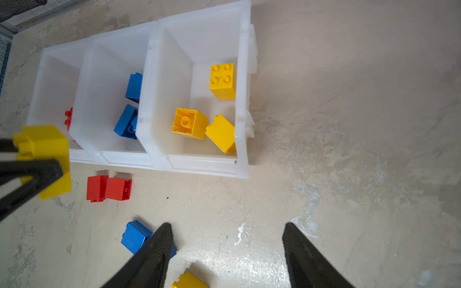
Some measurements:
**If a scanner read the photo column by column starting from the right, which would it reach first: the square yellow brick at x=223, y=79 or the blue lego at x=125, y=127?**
the square yellow brick

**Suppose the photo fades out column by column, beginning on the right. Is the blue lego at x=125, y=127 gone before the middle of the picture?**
no

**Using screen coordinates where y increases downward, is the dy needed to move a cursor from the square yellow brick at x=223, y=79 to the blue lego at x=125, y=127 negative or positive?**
positive

